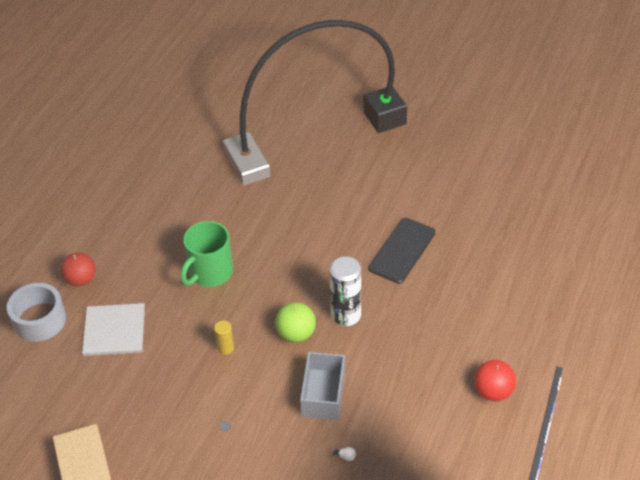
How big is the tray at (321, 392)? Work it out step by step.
Real span ~ 11.0 cm
Opposite edges: (318, 417), (327, 354)
Apparent span = sqrt((327 - 318)**2 + (417 - 354)**2) = 64 px
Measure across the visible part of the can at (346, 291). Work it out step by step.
Real span ~ 5.1 cm
Opposite edges: (330, 291), (360, 291)
Apparent span = 360 - 330 = 30 px
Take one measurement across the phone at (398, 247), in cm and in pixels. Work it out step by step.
Real span ~ 7.2 cm
Opposite edges: (386, 240), (417, 260)
Apparent span = sqrt((417 - 386)**2 + (260 - 240)**2) = 37 px
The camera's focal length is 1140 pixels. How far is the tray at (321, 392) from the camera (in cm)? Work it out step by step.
Depth = focal length * real span / apparent span = 1140 * 11.0 / 64 = 195.9 cm
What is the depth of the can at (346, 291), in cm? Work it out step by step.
Depth = focal length * real span / apparent span = 1140 * 5.1 / 30 = 193.8 cm
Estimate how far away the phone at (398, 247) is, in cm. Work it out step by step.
Depth = focal length * real span / apparent span = 1140 * 7.2 / 37 = 221.8 cm
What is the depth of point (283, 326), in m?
1.945
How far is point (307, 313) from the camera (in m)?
1.951
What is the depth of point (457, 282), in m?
2.063
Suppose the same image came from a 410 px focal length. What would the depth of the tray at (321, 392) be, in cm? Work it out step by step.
Depth = focal length * real span / apparent span = 410 * 11.0 / 64 = 70.5 cm
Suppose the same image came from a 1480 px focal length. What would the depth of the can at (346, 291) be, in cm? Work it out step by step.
Depth = focal length * real span / apparent span = 1480 * 5.1 / 30 = 251.6 cm
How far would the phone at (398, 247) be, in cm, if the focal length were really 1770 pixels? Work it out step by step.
Depth = focal length * real span / apparent span = 1770 * 7.2 / 37 = 344.4 cm
